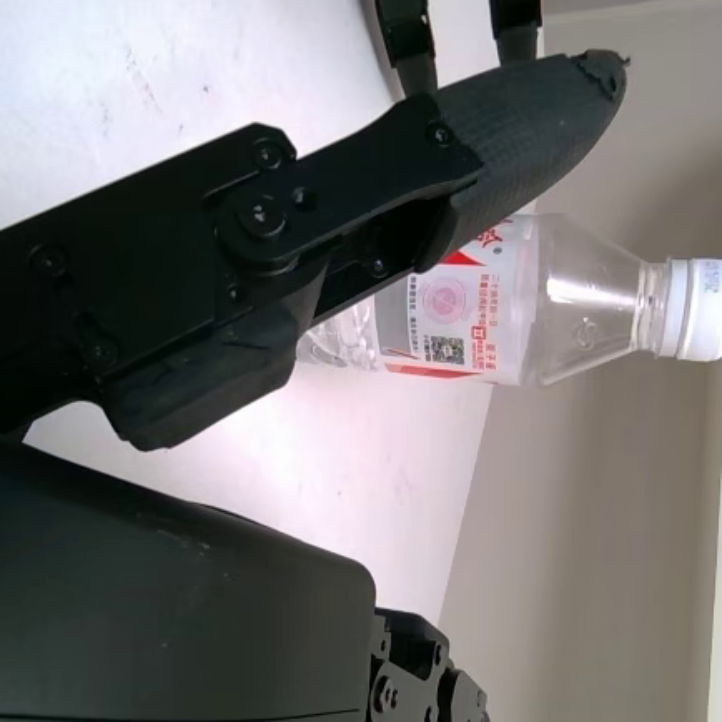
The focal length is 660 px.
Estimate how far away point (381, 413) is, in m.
0.447
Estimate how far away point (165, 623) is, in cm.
6.8
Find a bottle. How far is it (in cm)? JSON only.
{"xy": [541, 300], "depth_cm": 20.2}
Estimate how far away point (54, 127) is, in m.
0.166
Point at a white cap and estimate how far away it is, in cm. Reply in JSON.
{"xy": [704, 283], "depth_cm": 19.2}
